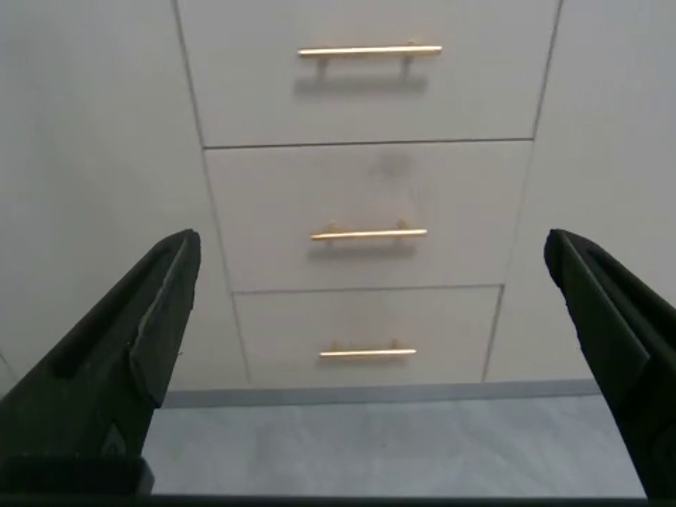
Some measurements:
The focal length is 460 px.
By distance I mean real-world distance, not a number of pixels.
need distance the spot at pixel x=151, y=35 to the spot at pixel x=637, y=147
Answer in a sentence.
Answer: As the crow flies, the spot at pixel x=151, y=35 to the spot at pixel x=637, y=147 is 59.5 centimetres.
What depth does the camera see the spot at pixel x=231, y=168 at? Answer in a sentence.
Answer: The spot at pixel x=231, y=168 has a depth from the camera of 58.3 centimetres.
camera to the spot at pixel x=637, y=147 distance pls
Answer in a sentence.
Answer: The picture puts the spot at pixel x=637, y=147 at a depth of 57.7 centimetres.
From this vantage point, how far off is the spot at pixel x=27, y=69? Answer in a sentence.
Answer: The spot at pixel x=27, y=69 sits 51.0 centimetres from the camera.
